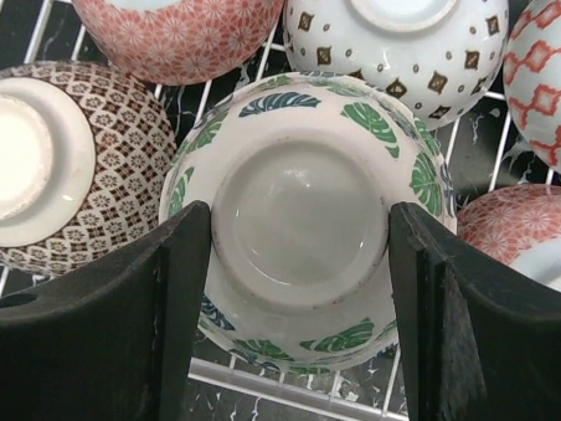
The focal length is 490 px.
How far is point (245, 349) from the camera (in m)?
0.16
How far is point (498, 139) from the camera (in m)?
0.29
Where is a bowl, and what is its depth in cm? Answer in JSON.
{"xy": [299, 163], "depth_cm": 15.1}
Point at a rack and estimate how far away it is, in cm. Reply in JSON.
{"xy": [302, 393], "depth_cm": 28.3}
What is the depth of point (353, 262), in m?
0.15
